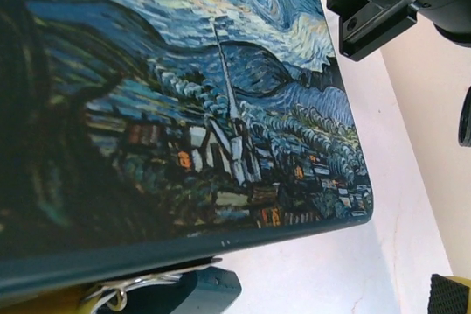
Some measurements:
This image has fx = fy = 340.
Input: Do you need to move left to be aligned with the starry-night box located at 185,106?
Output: yes
